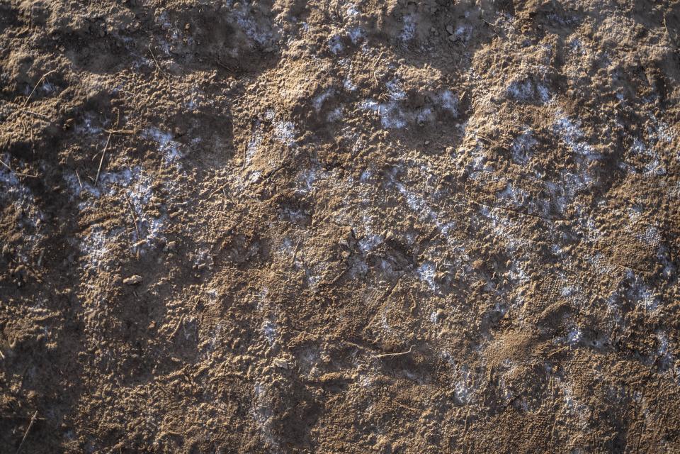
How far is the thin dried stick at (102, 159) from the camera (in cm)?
267.8
